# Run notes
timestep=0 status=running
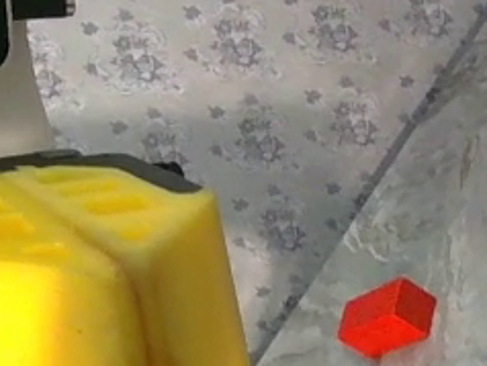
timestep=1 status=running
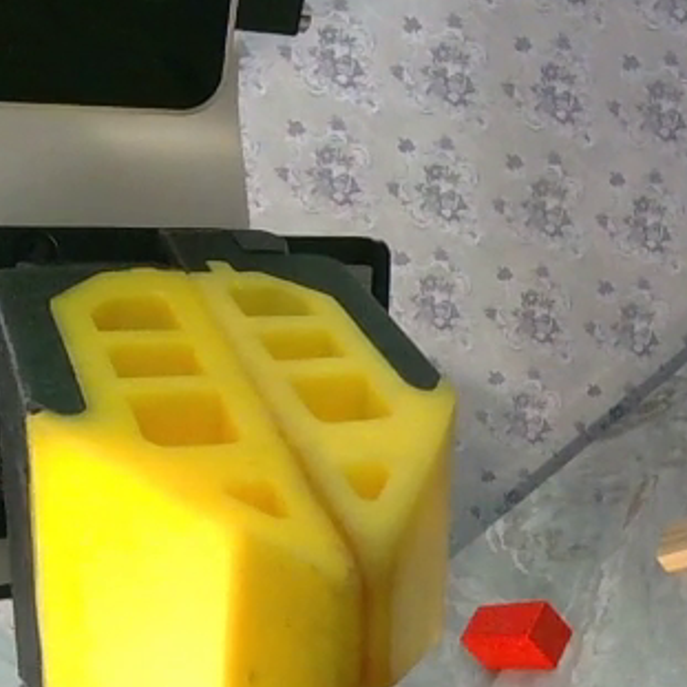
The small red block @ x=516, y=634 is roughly 4.2 cm across.
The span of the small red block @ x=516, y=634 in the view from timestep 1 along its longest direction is 6.7 cm.
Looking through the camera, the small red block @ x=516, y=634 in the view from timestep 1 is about 51.8 cm away.
